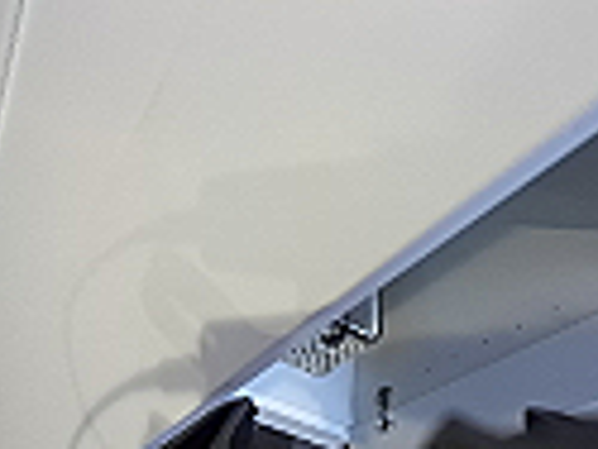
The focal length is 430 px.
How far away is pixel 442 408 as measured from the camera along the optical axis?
72.0 centimetres

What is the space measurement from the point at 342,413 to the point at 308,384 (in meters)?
0.098

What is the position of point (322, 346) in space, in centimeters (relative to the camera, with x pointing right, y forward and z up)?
(4.9, 87.4, -25.1)

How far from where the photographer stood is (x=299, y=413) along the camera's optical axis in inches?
33.83

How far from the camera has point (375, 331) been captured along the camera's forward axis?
2.852 feet

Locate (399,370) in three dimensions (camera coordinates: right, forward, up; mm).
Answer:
(195, 821, -283)

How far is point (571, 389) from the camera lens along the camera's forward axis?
0.564m

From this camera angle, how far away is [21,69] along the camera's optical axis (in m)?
0.389

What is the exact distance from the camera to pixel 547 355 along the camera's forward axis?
0.605m

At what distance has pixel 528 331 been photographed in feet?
2.011

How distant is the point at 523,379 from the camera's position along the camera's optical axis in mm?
621

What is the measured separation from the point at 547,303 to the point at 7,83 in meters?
0.689

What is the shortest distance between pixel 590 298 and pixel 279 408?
578mm

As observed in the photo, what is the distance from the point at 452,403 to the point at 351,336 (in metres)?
0.227

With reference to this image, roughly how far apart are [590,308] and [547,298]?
0.169ft

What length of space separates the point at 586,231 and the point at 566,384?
0.713 ft

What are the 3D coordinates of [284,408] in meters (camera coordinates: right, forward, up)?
(-0.028, 0.849, -0.369)

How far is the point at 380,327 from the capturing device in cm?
88.2
